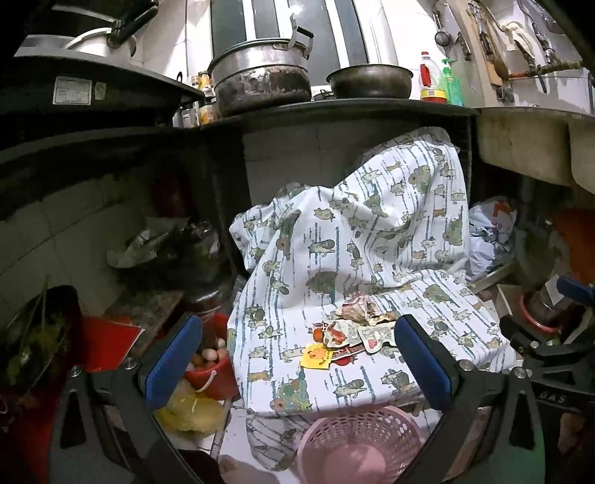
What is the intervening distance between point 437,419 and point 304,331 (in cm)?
51.4

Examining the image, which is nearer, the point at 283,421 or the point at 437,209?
the point at 283,421

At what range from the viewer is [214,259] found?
0.61m

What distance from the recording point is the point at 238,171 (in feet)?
2.55

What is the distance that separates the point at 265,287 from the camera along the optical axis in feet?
1.63

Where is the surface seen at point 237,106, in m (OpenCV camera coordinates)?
(-0.133, -0.321, 0.435)

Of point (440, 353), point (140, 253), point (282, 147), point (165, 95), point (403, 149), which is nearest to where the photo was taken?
point (440, 353)

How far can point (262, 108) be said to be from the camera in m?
0.45

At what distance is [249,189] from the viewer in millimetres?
894

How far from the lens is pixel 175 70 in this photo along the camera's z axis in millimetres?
616

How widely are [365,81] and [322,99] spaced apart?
0.19m

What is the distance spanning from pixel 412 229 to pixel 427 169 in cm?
15.3

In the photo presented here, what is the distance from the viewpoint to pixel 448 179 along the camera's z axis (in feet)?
1.58

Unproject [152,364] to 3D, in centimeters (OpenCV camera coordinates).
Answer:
(-5.5, 4.5, 6.7)

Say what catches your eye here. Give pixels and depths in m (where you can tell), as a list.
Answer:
- small yellow packet (316, 356): 0.380 m
- pink perforated basket (357, 443)
- red bucket (212, 376): 0.461 m
- cloth-covered table (372, 376): 0.325 m
- yellow bag (193, 410): 0.397 m
- crumpled wrapper (359, 309): 0.426 m

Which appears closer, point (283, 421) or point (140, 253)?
point (283, 421)

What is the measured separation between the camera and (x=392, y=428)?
0.35 m

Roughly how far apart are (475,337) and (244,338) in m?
0.49
